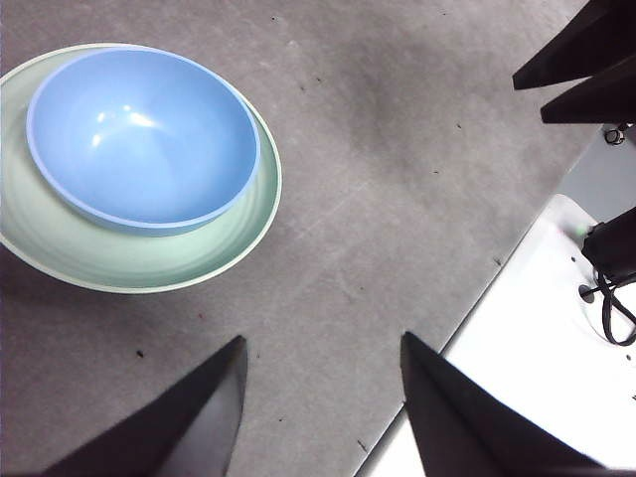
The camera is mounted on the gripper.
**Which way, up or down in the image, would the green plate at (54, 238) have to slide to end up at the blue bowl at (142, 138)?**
Up.

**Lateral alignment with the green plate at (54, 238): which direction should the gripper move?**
Left.

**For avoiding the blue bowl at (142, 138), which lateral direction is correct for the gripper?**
Right.

